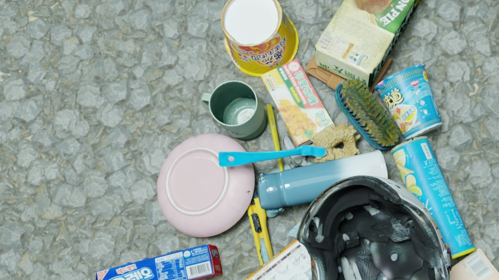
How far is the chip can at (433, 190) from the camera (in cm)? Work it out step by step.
Edge pixels: (407, 140), (458, 257)
Physical size across the line of sight ≈ 21.8 cm
Size in pixels = √((458 − 407)² + (257 − 140)²) = 128 px
Focal length ≈ 520 px
Distance from the camera = focal length × physical size / size in pixels = 520 × 21.8 / 128 = 88.6 cm
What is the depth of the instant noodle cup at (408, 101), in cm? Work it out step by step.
Edge pixels: (397, 72), (427, 132)
Physical size across the line of sight ≈ 11.8 cm
Size in pixels = √((427 − 397)² + (132 − 72)²) = 67 px
Distance from the camera = focal length × physical size / size in pixels = 520 × 11.8 / 67 = 91.6 cm
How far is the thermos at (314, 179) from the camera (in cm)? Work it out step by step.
Edge pixels: (258, 194), (386, 167)
Physical size across the line of sight ≈ 22.3 cm
Size in pixels = √((386 − 258)² + (194 − 167)²) = 131 px
Distance from the camera = focal length × physical size / size in pixels = 520 × 22.3 / 131 = 88.5 cm
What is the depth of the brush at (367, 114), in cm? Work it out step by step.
Edge pixels: (341, 82), (393, 146)
Physical size across the line of sight ≈ 14.5 cm
Size in pixels = √((393 − 341)² + (146 − 82)²) = 82 px
Distance from the camera = focal length × physical size / size in pixels = 520 × 14.5 / 82 = 92.0 cm
